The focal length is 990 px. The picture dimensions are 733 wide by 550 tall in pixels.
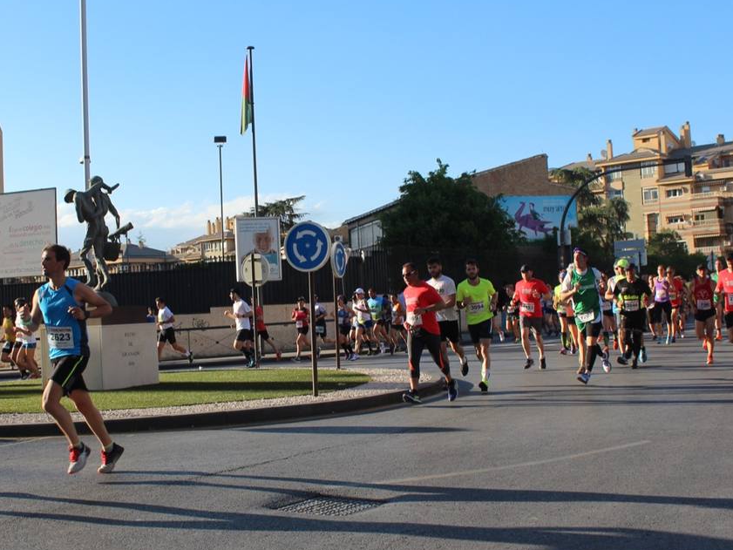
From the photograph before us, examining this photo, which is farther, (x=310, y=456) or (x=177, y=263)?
(x=177, y=263)

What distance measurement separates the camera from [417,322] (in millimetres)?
12180

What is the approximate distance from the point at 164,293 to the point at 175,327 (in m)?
1.92

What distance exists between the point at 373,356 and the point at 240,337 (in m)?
4.20

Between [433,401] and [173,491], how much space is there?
635 centimetres

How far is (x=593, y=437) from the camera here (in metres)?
8.77

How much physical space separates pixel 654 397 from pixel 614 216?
67128 mm

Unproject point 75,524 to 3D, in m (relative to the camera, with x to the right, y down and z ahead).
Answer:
(-1.74, 1.49, 5.84)

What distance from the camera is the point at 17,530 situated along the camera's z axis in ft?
18.7

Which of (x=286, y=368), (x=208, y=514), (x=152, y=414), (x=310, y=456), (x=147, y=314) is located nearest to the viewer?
(x=208, y=514)

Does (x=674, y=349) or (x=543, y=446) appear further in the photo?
(x=674, y=349)

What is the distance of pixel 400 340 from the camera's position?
28.8 m

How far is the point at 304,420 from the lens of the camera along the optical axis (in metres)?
11.1

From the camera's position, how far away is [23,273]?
38.2 meters

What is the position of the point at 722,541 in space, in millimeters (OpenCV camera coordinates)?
(1804, 1355, 5172)

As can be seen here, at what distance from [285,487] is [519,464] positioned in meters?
1.83

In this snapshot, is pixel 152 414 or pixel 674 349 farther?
pixel 674 349

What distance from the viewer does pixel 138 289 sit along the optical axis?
31063mm

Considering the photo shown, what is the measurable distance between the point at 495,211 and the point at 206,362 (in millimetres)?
26289

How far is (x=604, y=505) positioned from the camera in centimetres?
601

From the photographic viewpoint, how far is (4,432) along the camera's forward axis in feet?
34.3

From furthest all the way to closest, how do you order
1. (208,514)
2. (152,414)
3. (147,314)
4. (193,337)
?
(193,337) > (147,314) > (152,414) > (208,514)

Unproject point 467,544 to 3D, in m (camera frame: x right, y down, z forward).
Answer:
(0.52, 1.39, 5.18)
